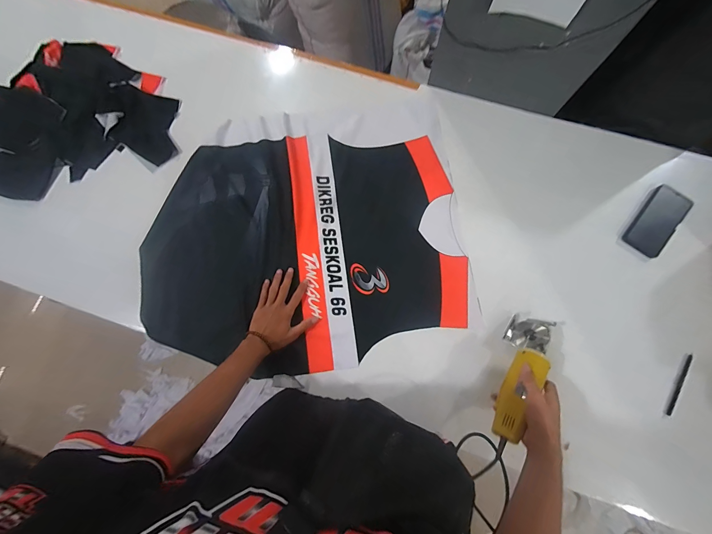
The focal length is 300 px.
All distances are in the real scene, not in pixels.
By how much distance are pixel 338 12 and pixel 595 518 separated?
89.28 inches

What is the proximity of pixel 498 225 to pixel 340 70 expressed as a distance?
548mm

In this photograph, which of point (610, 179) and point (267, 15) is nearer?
point (610, 179)

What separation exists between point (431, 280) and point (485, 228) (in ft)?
0.565

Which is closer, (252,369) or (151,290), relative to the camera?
(252,369)

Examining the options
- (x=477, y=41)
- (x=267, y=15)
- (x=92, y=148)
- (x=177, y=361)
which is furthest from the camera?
(x=177, y=361)

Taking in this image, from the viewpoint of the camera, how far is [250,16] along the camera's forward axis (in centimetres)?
131.1

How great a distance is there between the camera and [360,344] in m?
0.665

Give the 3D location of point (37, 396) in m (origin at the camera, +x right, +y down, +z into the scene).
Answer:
(-1.573, 0.640, 1.506)

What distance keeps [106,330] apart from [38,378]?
1.169 feet

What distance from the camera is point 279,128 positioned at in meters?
0.749

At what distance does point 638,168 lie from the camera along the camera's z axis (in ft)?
2.260

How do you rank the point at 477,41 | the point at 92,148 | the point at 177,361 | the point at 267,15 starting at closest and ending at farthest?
the point at 477,41 < the point at 92,148 < the point at 267,15 < the point at 177,361

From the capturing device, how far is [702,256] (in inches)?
26.23

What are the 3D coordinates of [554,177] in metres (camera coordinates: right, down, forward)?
(0.426, -0.191, 0.655)

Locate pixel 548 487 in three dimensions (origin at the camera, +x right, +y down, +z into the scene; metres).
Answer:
(0.287, 0.329, 0.454)

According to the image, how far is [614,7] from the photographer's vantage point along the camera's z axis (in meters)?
0.497

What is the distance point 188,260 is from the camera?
0.704 m

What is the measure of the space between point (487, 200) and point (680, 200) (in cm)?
42.1

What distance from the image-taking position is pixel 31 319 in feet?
4.918

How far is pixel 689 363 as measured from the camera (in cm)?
62.7

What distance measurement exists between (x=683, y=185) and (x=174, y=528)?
105.0cm
